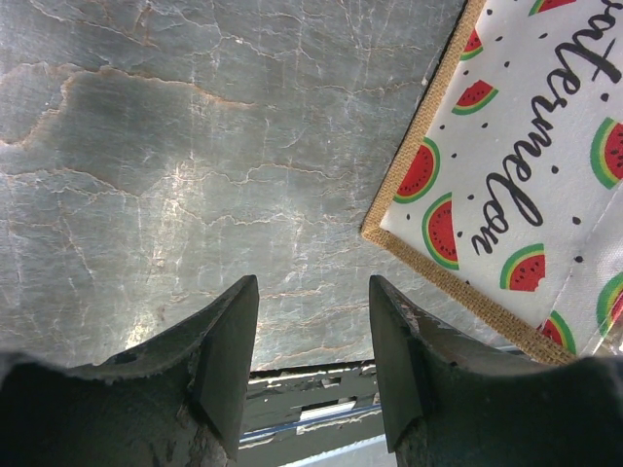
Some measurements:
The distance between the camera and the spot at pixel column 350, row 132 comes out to 9.3 in.
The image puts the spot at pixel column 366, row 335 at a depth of 13.7 in.
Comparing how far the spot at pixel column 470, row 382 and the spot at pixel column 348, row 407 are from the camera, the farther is the spot at pixel column 348, row 407.
